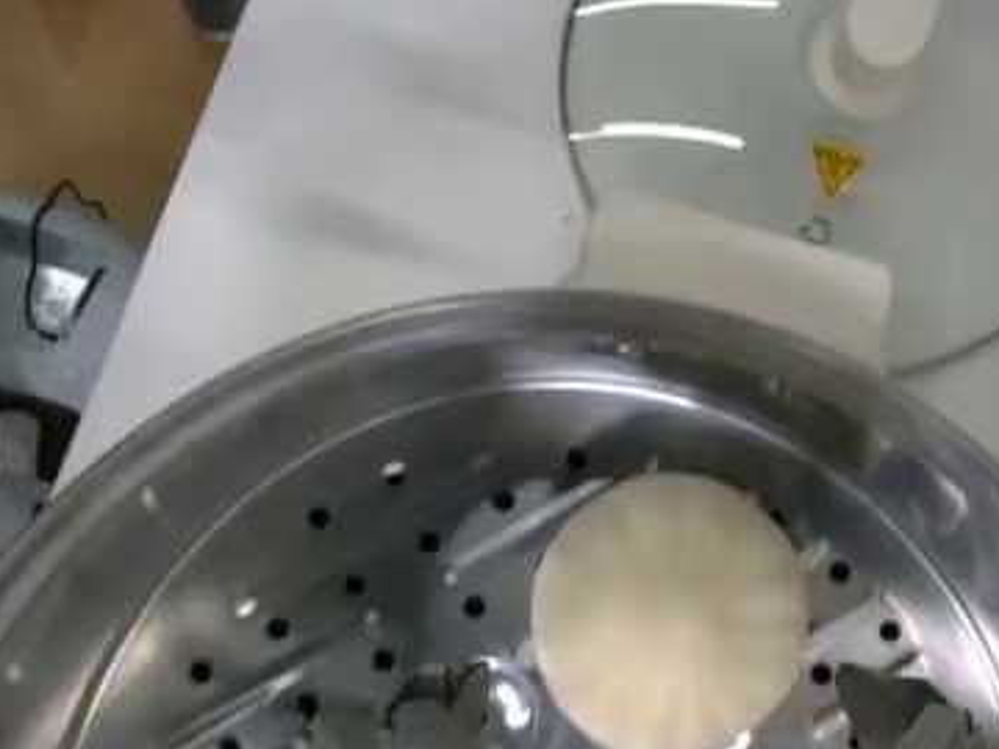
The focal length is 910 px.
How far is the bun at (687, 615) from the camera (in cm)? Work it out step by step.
True span ≈ 7.2 cm
Endpoints: (531, 615), (808, 615)
Span in the image = 808 - 531 = 277 px
Distance = focal length × true span / span in the image = 910 × 7.2 / 277 = 23.7 cm
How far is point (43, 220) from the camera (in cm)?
94.8
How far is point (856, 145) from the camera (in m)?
0.46
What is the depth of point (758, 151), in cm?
45.3
